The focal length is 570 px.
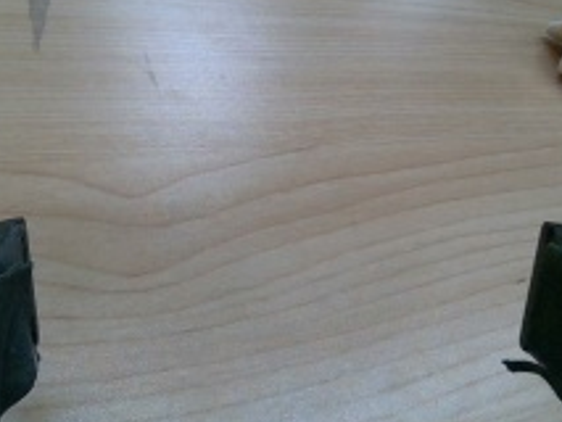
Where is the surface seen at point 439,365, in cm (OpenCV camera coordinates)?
(3.7, 3.6, 13.6)

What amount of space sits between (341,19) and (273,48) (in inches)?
1.60

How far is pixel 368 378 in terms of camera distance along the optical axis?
12.9 cm

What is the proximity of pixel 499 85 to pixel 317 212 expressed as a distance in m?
0.110

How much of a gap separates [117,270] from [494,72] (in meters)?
0.172

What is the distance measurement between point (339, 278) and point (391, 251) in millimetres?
19

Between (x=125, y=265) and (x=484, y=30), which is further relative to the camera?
(x=484, y=30)

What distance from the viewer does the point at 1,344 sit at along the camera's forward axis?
78 millimetres

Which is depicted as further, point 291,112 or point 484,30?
point 484,30

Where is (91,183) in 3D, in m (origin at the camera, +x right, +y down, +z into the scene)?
(-0.050, -0.007, 0.147)

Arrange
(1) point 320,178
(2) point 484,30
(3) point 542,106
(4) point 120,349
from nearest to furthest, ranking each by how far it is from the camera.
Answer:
1. (4) point 120,349
2. (1) point 320,178
3. (3) point 542,106
4. (2) point 484,30

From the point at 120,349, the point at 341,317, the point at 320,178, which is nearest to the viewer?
the point at 120,349

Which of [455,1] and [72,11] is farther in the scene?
[455,1]

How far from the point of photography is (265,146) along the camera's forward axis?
173mm

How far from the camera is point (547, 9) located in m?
0.285

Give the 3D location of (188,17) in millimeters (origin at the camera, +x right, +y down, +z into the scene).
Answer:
(-34, -71, 210)

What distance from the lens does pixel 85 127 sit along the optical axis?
0.160m

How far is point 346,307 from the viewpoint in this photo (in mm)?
141

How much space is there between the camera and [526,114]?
8.62 inches

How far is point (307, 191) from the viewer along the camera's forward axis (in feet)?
0.540

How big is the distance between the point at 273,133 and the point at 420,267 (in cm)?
6.0

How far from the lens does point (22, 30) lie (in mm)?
183
